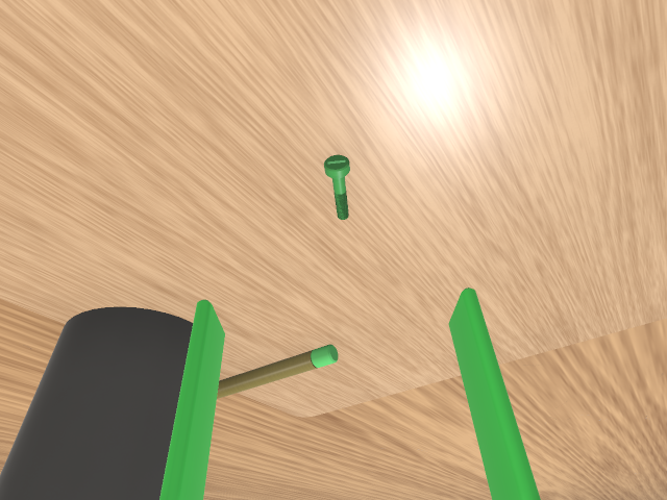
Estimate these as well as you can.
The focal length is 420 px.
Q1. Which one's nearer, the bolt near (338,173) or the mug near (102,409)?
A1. The bolt

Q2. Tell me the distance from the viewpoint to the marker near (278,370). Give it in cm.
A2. 28.0 centimetres

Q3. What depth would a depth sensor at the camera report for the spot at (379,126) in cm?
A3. 14.8 centimetres

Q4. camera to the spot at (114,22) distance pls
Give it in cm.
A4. 11.8 centimetres

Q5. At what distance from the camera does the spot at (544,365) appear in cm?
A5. 31.3 centimetres

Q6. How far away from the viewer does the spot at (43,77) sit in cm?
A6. 13.0 centimetres

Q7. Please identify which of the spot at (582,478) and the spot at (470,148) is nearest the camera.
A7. The spot at (470,148)

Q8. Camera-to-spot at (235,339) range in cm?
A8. 26.3 centimetres

